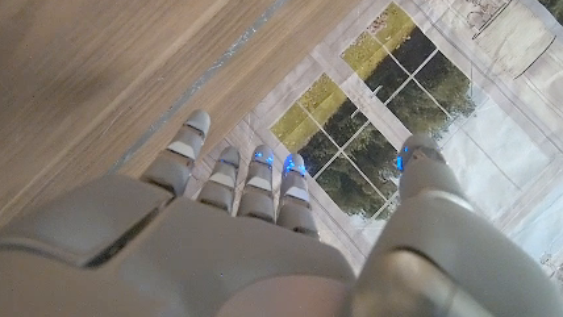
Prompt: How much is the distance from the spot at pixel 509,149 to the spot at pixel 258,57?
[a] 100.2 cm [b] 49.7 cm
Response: b

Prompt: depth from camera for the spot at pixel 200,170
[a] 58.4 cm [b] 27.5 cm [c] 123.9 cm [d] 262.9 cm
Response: a

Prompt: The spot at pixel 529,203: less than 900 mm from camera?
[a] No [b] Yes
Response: b

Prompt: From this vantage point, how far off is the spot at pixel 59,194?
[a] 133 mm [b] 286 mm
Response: b

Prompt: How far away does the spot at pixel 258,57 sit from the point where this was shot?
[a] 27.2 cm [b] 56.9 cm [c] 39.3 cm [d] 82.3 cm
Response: c

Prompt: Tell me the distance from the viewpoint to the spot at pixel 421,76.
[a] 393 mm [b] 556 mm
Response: b

